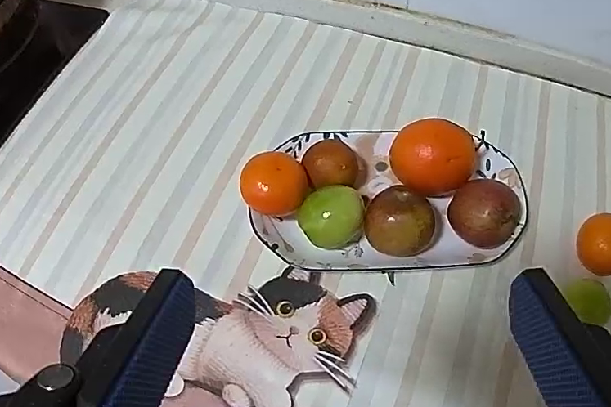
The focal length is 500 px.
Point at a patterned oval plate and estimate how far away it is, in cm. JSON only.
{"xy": [280, 234], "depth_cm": 47.5}
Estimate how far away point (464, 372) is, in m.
0.41
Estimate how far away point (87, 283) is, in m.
0.44
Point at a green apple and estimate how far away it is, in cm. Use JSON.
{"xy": [330, 216], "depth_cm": 44.2}
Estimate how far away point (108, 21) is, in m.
0.69
